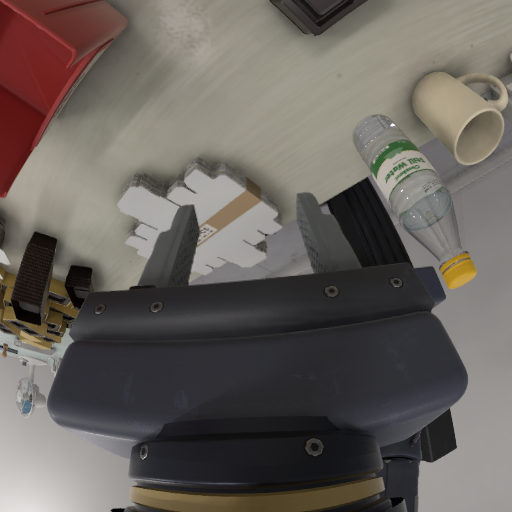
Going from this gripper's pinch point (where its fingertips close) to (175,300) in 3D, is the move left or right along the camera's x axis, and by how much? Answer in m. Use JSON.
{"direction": "left", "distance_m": 0.018}

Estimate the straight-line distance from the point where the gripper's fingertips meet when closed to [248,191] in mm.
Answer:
178

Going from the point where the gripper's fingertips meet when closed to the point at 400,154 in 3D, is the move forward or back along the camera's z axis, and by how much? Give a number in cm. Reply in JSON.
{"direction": "forward", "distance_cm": 6.6}

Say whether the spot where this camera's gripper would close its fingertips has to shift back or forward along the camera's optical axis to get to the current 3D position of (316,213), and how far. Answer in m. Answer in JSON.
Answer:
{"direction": "back", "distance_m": 0.030}

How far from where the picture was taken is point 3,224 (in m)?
0.305

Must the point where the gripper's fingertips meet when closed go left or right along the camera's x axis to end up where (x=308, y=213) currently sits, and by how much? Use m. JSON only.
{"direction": "right", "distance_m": 0.033}

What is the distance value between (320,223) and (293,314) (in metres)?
0.067

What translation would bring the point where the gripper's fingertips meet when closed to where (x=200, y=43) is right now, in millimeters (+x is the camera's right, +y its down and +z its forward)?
(-46, -171, 27)

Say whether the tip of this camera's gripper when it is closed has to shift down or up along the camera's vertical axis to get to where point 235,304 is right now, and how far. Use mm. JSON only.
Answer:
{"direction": "down", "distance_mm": 40}

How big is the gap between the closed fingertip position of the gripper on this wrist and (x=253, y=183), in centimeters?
20.1

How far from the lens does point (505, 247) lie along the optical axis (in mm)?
1067

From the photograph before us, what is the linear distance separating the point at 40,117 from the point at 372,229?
78.0cm

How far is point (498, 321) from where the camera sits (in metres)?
0.990

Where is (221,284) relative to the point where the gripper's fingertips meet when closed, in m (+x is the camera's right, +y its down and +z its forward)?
(-0.004, 0.035, -0.083)

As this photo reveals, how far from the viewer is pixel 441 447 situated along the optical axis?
0.398 meters

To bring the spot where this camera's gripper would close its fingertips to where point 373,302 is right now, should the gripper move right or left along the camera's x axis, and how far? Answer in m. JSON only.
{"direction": "right", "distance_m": 0.038}

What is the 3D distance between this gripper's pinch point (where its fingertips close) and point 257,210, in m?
0.206

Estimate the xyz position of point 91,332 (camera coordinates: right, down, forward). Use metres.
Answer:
(-0.049, 0.023, 0.066)

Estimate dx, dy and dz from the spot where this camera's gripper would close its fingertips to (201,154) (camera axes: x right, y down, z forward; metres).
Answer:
(-0.060, -0.096, 0.140)

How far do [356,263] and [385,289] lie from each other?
0.030m
